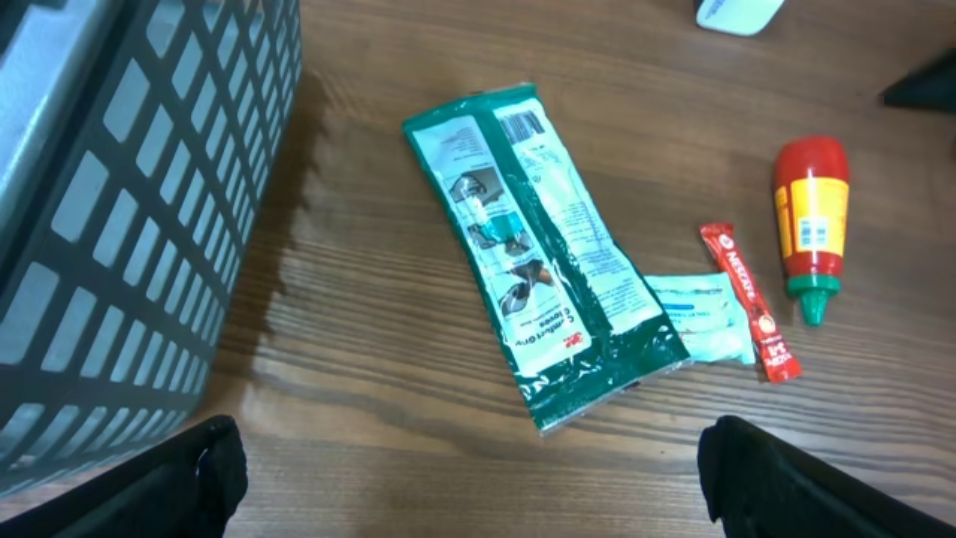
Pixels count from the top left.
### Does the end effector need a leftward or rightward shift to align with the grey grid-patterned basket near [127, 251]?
left

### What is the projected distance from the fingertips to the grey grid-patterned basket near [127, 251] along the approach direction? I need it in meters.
0.105 meters

